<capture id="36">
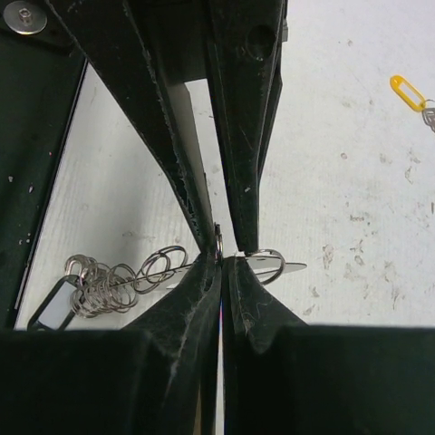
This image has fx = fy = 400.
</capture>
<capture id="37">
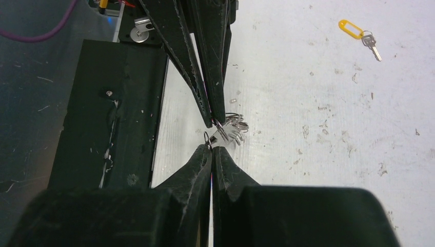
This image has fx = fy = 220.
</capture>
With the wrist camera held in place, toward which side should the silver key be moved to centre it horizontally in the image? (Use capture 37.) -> Left.
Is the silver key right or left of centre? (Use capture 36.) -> Right.
